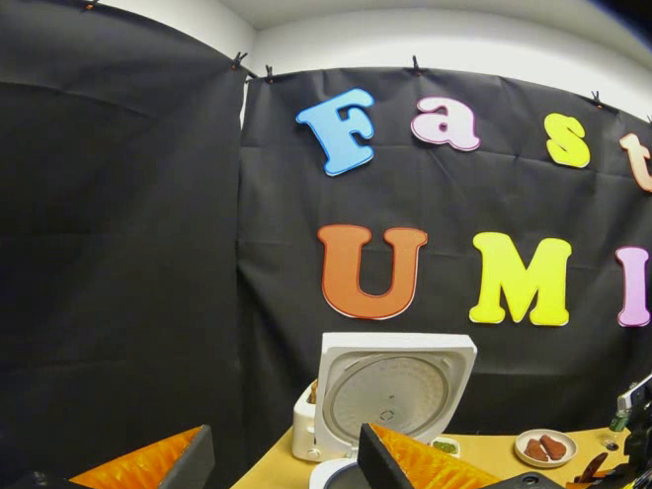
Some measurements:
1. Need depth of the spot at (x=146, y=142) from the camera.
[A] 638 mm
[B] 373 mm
A
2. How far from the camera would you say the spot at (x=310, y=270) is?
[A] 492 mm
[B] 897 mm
B
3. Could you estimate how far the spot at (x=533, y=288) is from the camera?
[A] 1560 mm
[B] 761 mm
B
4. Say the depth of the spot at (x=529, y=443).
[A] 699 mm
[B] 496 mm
B
